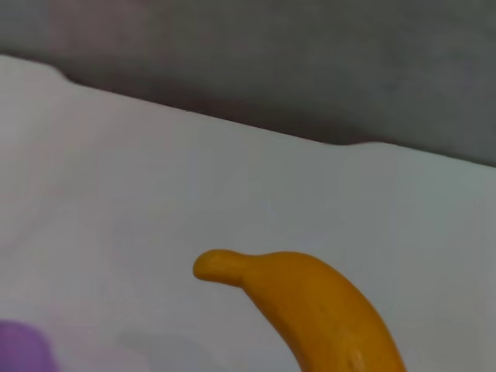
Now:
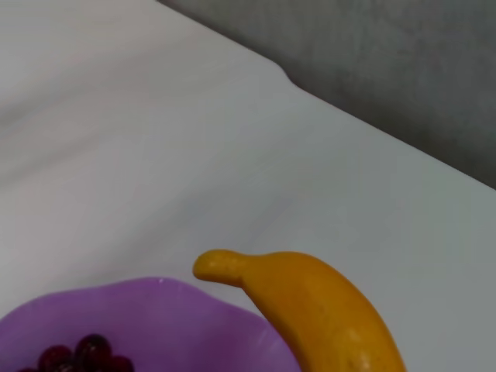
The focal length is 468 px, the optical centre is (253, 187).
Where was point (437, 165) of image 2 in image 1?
[206, 123]
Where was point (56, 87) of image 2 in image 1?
out of view
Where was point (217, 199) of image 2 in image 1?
out of view
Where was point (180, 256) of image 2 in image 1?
out of view
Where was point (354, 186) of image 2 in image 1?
[128, 165]
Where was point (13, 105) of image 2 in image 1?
out of view
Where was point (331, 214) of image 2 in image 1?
[106, 199]
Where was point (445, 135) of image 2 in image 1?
[207, 93]
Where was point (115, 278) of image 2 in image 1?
out of view
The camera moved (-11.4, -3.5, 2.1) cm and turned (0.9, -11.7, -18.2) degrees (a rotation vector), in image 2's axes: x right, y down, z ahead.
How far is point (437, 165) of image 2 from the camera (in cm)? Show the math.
In image 1: (206, 123)
Lens distortion: small
With the camera's turn undone = (206, 123) rotated by (-0.9, 11.7, 18.2) degrees = (322, 134)
Shift in x = 322 - 437 = -115 px
Pixels from centre = 322 - 253 = 69 px
Depth = (focal length * move right - pixels from centre * move ahead) / shift = (468 * (-11.4) - 69 * 2.1) / (-115) = (-5335.2 - 144.9) / (-115) = -5480.1 / (-115) = 47.7 cm
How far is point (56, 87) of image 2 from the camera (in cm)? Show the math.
In image 1: out of view, so can't triangulate
Depth by eye ~ 50.7 cm
